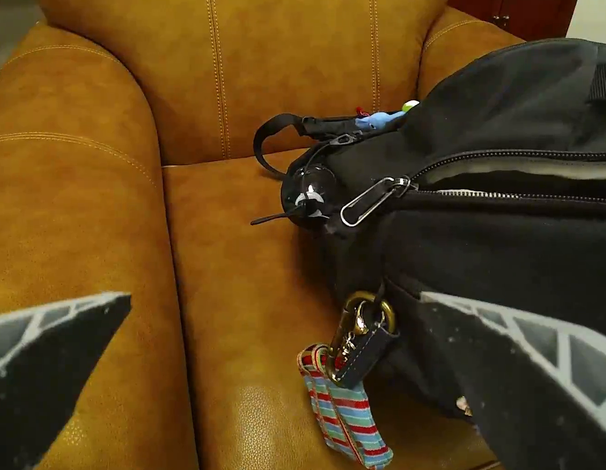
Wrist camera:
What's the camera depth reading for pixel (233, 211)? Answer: About 59.5 centimetres.
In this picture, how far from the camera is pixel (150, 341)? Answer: About 33.2 centimetres.
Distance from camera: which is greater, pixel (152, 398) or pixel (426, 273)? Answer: Pixel (152, 398).
